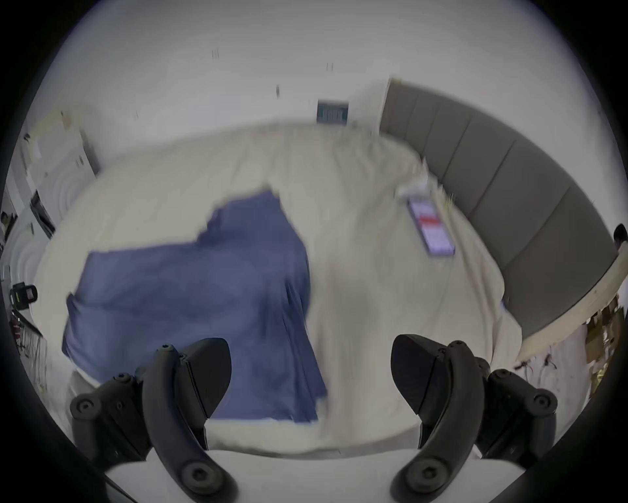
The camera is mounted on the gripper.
need distance pixel [291, 282] to pixel [193, 196]
Use mm.
=> 375mm
Find the depth of pixel [248, 113]. Use mm.
=> 819mm
Pixel [225, 359] vs pixel [395, 141]: is the first one nearer the camera? Return a boolean.
=> true
